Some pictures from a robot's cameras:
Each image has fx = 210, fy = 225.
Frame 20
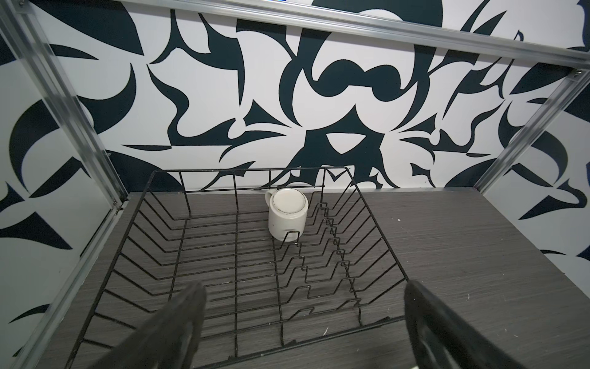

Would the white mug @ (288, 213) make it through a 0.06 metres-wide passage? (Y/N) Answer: N
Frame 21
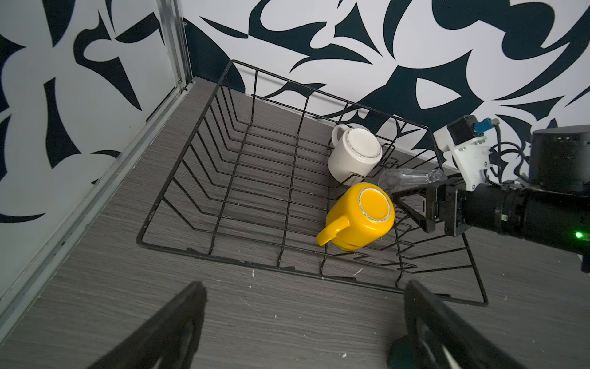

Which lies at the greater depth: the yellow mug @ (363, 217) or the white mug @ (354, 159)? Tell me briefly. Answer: The white mug is farther.
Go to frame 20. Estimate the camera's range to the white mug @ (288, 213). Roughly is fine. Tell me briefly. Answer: Approximately 0.41 metres.
